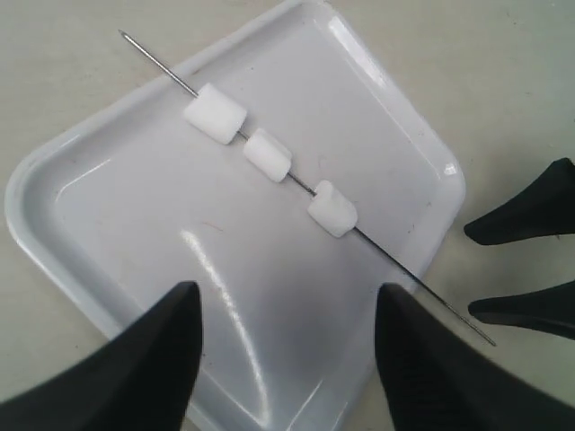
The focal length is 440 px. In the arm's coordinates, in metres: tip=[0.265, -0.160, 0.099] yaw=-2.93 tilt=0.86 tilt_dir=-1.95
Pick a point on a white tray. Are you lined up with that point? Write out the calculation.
White tray: pixel (130, 206)
Going straight down, the gripper lands at: (161, 325)
Error right in the picture ≈ -0.020 m
Error up in the picture ≈ 0.056 m
Picture right, in the arm's axes = (cos(yaw), sin(yaw)) = (cos(-2.93), sin(-2.93)) = (-0.978, -0.210)
Picture up, in the arm's axes = (-sin(yaw), cos(yaw)) = (0.210, -0.978)
Move = error right * picture right + error up * picture up = -0.020 * (-0.978, -0.210) + 0.056 * (0.210, -0.978) = (0.031, -0.051) m
New position = tip + move = (0.265, -0.160) + (0.031, -0.051) = (0.296, -0.211) m
Length of the move = sqrt(0.031^2 + (-0.051)^2) = 0.060 m
Lined up (within 0.02 m)? 0.060 >= 0.02, so no
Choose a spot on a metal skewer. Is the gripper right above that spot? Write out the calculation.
Metal skewer: pixel (127, 36)
Going straight down, the gripper lands at: (161, 325)
Error right in the picture ≈ -0.031 m
Error up in the picture ≈ 0.153 m
Picture right, in the arm's axes = (cos(yaw), sin(yaw)) = (cos(-2.93), sin(-2.93)) = (-0.978, -0.210)
Picture up, in the arm's axes = (-sin(yaw), cos(yaw)) = (0.210, -0.978)
Move = error right * picture right + error up * picture up = -0.031 * (-0.978, -0.210) + 0.153 * (0.210, -0.978) = (0.062, -0.143) m
New position = tip + move = (0.265, -0.160) + (0.062, -0.143) = (0.327, -0.303) m
Length of the move = sqrt(0.062^2 + (-0.143)^2) = 0.156 m
Lined up (within 0.02 m)? 0.156 >= 0.02, so no
